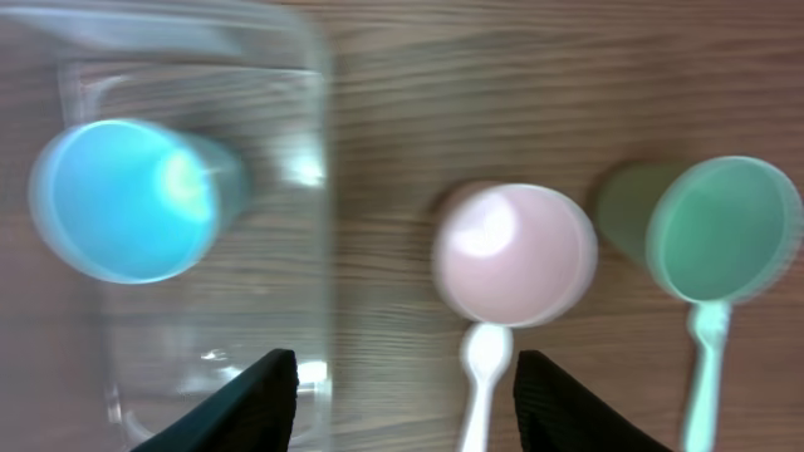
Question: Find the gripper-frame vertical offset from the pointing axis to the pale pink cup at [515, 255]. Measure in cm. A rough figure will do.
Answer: 4 cm down

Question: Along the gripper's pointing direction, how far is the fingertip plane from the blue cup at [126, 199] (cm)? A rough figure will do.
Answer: 14 cm

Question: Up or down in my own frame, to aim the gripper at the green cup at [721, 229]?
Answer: down

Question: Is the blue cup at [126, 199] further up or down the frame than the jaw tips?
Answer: up

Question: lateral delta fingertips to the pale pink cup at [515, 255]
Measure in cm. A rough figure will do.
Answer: 7 cm right

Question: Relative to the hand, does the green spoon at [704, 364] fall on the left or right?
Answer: right

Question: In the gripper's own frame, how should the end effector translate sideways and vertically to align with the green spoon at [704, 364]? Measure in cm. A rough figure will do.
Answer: 23 cm right, 16 cm down

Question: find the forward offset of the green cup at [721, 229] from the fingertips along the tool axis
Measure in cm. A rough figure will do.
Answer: 14 cm

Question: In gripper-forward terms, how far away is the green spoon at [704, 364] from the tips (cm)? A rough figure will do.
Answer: 17 cm

